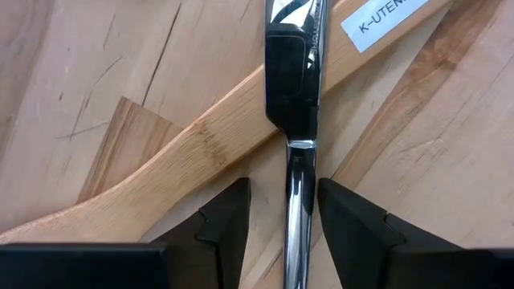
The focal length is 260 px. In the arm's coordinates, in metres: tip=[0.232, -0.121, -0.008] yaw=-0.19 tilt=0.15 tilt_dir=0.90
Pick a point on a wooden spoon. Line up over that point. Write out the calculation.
Wooden spoon: pixel (201, 152)
Where the gripper would land: (282, 192)
Gap right in the image ≈ -0.032 m
Gap up in the image ≈ 0.018 m
Image right, in the arm's axes = (cos(yaw), sin(yaw)) = (cos(-0.19), sin(-0.19)) = (0.982, -0.189)
Image up, in the arm's axes = (-sin(yaw), cos(yaw)) = (0.189, 0.982)
Move = gap right × image right + gap up × image up = -0.032 × (0.982, -0.189) + 0.018 × (0.189, 0.982) = (-0.028, 0.024) m
New position = tip + move = (0.232, -0.121) + (-0.028, 0.024) = (0.204, -0.097) m
Distance to move = √((-0.028)² + 0.024²) = 0.037 m
Lined up already (within 0.02 m)? 0.037 ≥ 0.02, so no
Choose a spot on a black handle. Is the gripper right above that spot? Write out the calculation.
Black handle: pixel (293, 88)
Where the gripper would land: (282, 192)
Gap right in the image ≈ 0.001 m
Gap up in the image ≈ 0.042 m
Image right, in the arm's axes = (cos(yaw), sin(yaw)) = (cos(-0.19), sin(-0.19)) = (0.982, -0.189)
Image up, in the arm's axes = (-sin(yaw), cos(yaw)) = (0.189, 0.982)
Move = gap right × image right + gap up × image up = 0.001 × (0.982, -0.189) + 0.042 × (0.189, 0.982) = (0.009, 0.041) m
New position = tip + move = (0.232, -0.121) + (0.009, 0.041) = (0.241, -0.080) m
Distance to move = √(0.009² + 0.041²) = 0.042 m
Lined up (within 0.02 m)? 0.042 ≥ 0.02, so no
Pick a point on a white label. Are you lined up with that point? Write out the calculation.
White label: pixel (384, 18)
Where the gripper would land: (282, 192)
Gap right in the image ≈ 0.031 m
Gap up in the image ≈ 0.065 m
Image right, in the arm's axes = (cos(yaw), sin(yaw)) = (cos(-0.19), sin(-0.19)) = (0.982, -0.189)
Image up, in the arm's axes = (-sin(yaw), cos(yaw)) = (0.189, 0.982)
Move = gap right × image right + gap up × image up = 0.031 × (0.982, -0.189) + 0.065 × (0.189, 0.982) = (0.043, 0.058) m
New position = tip + move = (0.232, -0.121) + (0.043, 0.058) = (0.275, -0.063) m
Distance to move = √(0.043² + 0.058²) = 0.072 m
Lined up (within 0.02 m)? 0.072 ≥ 0.02, so no
